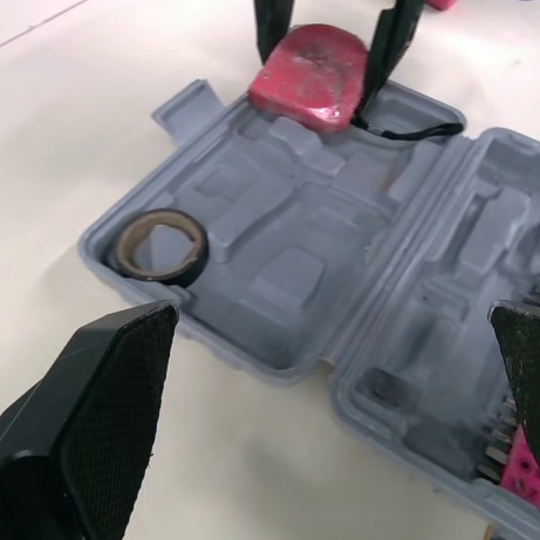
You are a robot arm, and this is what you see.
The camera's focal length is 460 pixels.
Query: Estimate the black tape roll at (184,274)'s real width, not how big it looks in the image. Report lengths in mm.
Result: 43 millimetres, roughly.
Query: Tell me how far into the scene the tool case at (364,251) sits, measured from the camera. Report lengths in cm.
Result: I'd estimate 22.1 centimetres.
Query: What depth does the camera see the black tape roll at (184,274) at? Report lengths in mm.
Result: It's roughly 205 millimetres from the lens.
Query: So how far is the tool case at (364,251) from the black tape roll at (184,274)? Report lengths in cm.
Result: Around 8.5 centimetres, point to point.
